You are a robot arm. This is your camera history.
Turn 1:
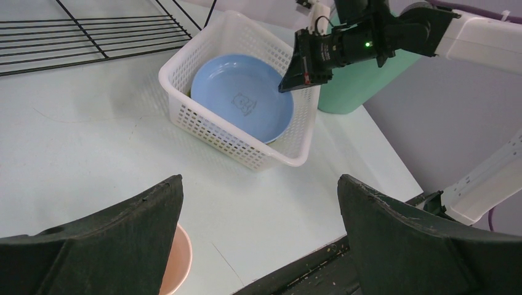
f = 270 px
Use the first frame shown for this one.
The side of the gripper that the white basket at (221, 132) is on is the left.
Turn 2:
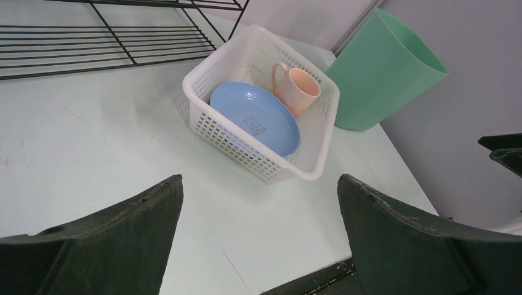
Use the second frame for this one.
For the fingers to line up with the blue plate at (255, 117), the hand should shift 1.3 cm to the left.
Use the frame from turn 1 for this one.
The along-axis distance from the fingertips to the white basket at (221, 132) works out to 20.8 cm.
